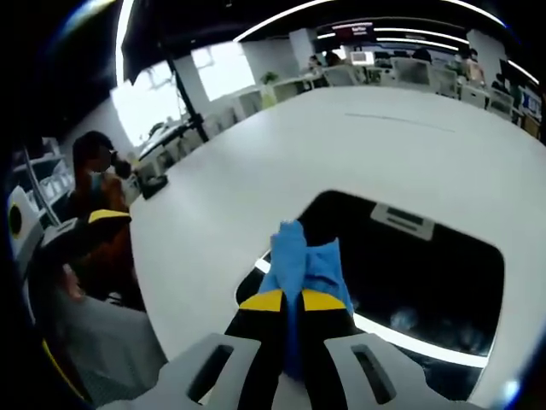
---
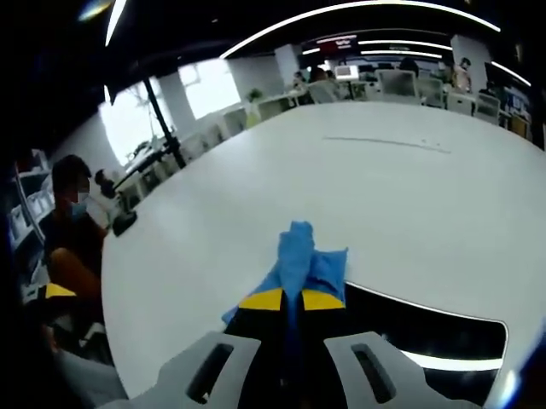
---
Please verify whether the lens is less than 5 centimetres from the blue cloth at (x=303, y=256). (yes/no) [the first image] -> No
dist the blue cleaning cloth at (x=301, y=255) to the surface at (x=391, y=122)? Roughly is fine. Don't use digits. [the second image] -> Fifty-one centimetres
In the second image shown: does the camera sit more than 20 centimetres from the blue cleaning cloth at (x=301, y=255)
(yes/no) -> No
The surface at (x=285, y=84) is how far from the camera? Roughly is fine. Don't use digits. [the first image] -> Three hundred twenty centimetres
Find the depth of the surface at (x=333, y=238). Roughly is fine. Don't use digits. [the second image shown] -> Seventeen centimetres
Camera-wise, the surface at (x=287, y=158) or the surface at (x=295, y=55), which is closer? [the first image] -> The surface at (x=287, y=158)
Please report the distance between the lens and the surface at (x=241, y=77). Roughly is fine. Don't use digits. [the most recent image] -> Four hundred thirteen centimetres
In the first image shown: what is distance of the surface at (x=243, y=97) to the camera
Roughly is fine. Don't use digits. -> Three hundred seventy centimetres
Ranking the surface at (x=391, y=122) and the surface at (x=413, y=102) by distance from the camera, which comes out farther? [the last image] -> The surface at (x=413, y=102)
